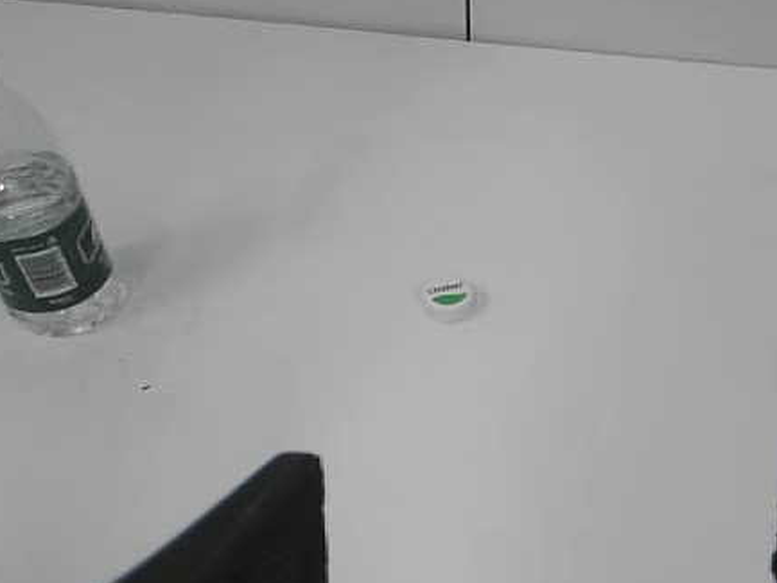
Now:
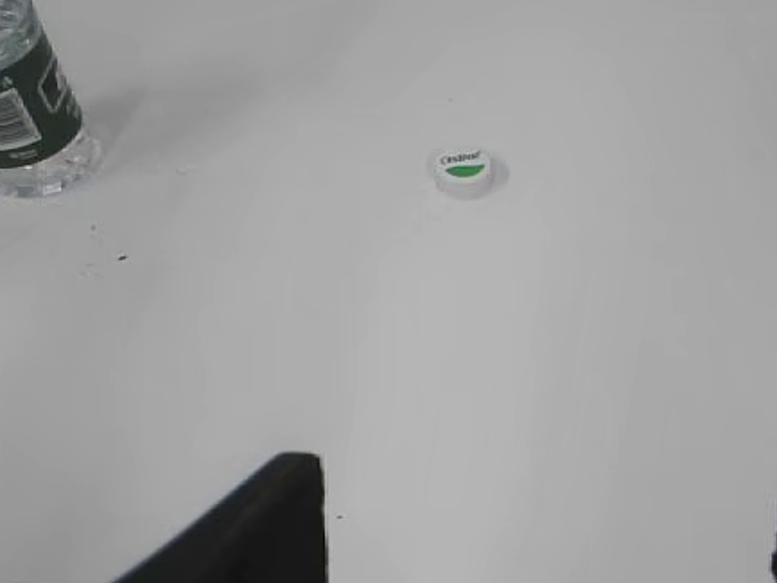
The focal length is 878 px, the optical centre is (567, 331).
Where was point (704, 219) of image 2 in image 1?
[662, 335]
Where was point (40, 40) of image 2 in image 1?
[80, 204]
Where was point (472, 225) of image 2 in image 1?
[457, 346]
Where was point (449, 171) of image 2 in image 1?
[435, 299]
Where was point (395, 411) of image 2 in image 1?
[390, 517]
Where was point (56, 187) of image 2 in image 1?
[86, 326]
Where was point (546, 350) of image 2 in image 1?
[524, 457]
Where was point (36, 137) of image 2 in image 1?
[73, 285]
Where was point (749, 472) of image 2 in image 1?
[707, 561]
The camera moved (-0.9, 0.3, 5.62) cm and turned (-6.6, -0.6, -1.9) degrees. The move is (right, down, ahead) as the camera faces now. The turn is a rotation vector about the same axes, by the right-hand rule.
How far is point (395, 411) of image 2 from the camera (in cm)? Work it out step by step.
Same point in image 1: (390, 517)
Lens distortion: small
Corrected for the turn = (390, 517) rotated by (6.6, 0.6, 1.9) degrees = (398, 407)
Disparity in y = 407 − 411 = -4 px, too small to triangulate
Estimated depth ≈ 38.6 cm
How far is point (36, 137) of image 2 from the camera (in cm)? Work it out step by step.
Same point in image 1: (73, 285)
Lens distortion: small
Corrected for the turn = (73, 285) rotated by (6.6, 0.6, 1.9) degrees = (82, 167)
Disparity in x = 82 − 36 = 46 px
Pixels from centre = 82 − 567 = -485 px
Depth = (focal length × move right − pixels from centre × move ahead) ÷ disparity = (878 × (-0.9) − (-485) × 5.62) ÷ 46 = (-790.2 − (-2725.7)) ÷ 46 = 1935.5 ÷ 46 = 42.1 cm
